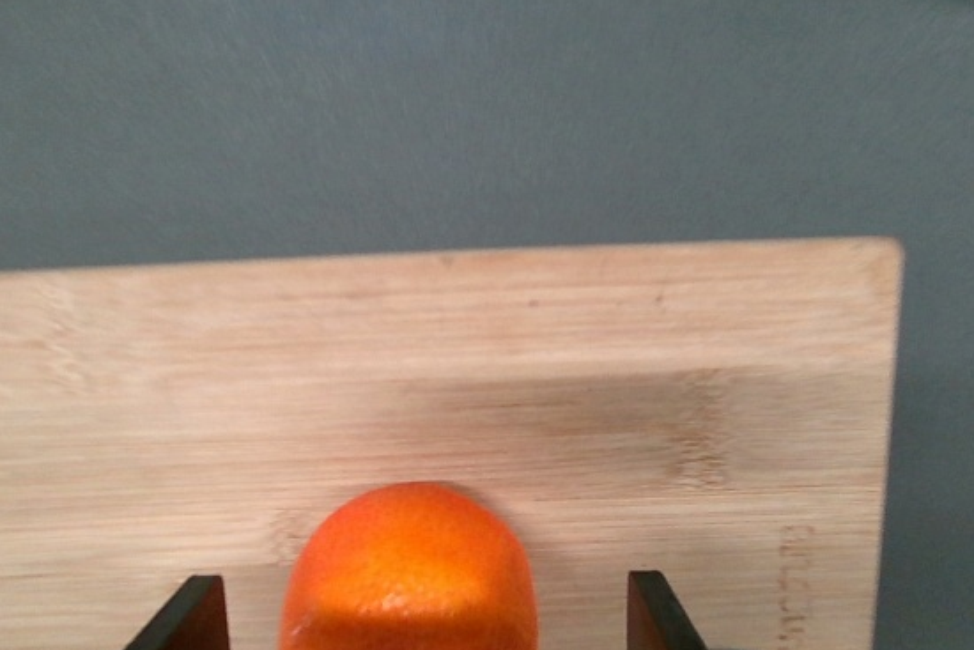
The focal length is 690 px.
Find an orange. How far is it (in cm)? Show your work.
Pixel: (409, 617)
Endpoints: (280, 628), (535, 628)
Size in the image = 535 − 280 = 255 px
True size ≈ 6.3 cm
Distance = focal length × true size / size in the image = 690 × 6.3 / 255 = 17.0 cm
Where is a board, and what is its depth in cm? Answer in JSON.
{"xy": [670, 408], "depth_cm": 19.9}
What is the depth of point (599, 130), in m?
0.198
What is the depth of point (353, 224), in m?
0.202
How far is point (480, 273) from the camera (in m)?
0.193
